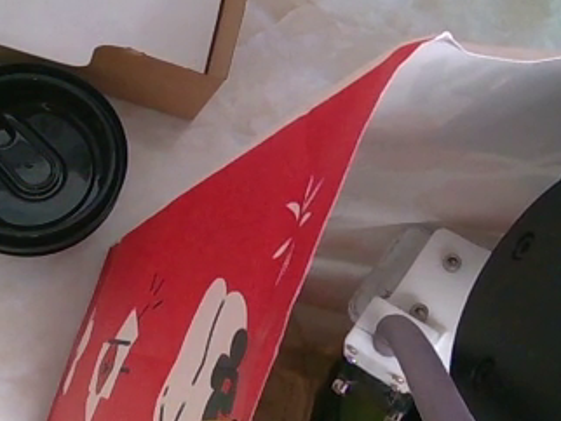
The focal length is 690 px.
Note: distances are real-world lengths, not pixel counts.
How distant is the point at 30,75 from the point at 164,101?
0.070 meters

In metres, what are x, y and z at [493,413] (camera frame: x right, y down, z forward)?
(0.035, 0.034, 0.116)

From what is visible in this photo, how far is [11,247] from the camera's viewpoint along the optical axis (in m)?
0.292

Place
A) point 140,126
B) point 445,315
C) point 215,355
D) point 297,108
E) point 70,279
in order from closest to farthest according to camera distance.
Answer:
1. point 215,355
2. point 445,315
3. point 70,279
4. point 140,126
5. point 297,108

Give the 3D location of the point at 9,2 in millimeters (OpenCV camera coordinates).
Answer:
(-137, -105, 338)

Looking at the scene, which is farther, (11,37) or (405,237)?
(11,37)

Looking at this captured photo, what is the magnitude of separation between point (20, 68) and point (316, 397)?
21.0 cm

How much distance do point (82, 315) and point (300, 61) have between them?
0.195 meters

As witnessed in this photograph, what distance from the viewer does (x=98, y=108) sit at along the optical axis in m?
0.318

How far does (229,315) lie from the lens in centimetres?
11.4

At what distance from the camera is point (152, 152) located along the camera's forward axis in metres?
0.363

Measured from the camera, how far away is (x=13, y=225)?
30.5cm

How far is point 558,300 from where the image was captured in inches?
4.43

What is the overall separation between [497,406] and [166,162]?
0.274 meters

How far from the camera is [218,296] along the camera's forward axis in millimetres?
123

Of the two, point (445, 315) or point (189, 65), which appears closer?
point (445, 315)

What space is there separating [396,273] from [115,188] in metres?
0.157

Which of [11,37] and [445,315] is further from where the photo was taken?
[11,37]

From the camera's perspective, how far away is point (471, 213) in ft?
0.663

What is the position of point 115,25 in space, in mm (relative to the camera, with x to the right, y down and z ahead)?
(-87, -98, 359)

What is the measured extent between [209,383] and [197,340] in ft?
0.056

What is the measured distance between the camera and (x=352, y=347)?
20.2cm

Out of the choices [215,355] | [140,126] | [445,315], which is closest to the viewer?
[215,355]
